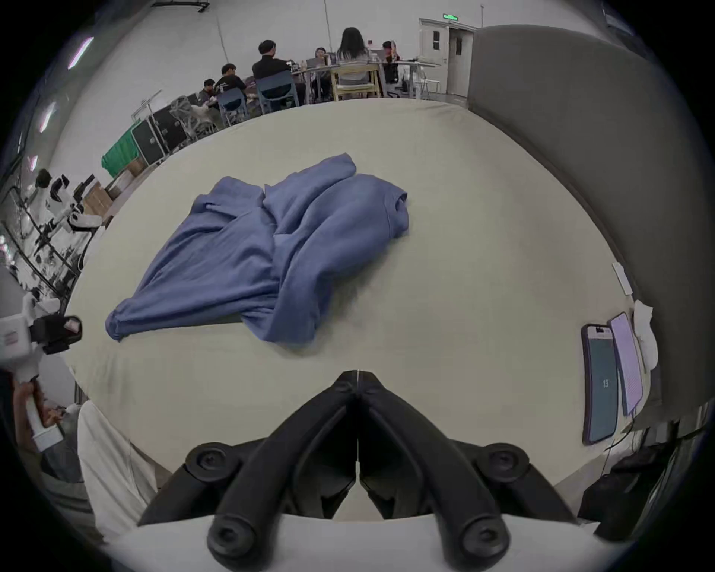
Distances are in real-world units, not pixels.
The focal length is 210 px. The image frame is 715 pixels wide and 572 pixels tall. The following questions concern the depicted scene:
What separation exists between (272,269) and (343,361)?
0.447 ft

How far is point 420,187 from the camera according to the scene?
0.33 m

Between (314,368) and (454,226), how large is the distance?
10.23 inches

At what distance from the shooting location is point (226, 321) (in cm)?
22.9

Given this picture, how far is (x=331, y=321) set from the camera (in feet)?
0.72

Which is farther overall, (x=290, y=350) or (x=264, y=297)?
(x=264, y=297)

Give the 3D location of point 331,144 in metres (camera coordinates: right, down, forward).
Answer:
(-0.068, -0.368, 0.468)

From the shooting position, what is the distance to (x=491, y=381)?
168 mm

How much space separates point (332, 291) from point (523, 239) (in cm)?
29.6

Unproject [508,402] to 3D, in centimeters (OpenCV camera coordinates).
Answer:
(14.8, 11.4, 15.4)

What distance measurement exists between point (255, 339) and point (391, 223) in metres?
0.21

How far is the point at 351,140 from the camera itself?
1.560 ft

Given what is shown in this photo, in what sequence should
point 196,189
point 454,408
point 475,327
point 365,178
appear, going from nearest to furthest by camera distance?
point 454,408
point 475,327
point 365,178
point 196,189

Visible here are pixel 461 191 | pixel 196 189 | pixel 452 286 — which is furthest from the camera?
pixel 196 189

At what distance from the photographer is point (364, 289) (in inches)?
9.25

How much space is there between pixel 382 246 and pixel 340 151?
0.34 meters

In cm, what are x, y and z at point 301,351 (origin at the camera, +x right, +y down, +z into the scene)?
(-5.7, 6.6, 20.3)

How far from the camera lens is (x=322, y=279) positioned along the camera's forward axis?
8.64 inches

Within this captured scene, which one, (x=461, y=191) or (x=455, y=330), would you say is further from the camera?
(x=461, y=191)

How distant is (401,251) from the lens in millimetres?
259

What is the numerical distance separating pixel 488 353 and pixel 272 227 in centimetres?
31.9

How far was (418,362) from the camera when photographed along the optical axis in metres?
0.19

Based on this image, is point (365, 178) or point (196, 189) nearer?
point (365, 178)
